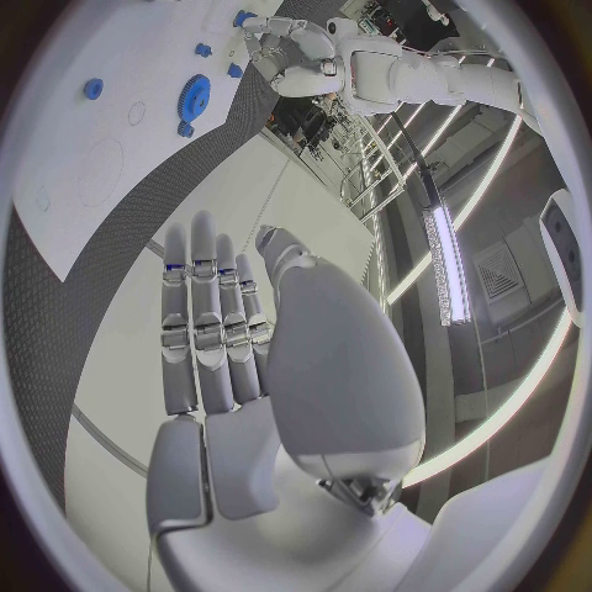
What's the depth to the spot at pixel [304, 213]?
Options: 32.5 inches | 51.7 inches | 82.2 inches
51.7 inches
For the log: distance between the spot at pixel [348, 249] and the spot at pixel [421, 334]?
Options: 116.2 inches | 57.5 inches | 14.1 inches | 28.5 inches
57.5 inches
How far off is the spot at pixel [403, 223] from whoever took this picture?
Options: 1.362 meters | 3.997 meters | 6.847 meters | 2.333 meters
2.333 meters
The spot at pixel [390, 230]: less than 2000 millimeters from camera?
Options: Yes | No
No
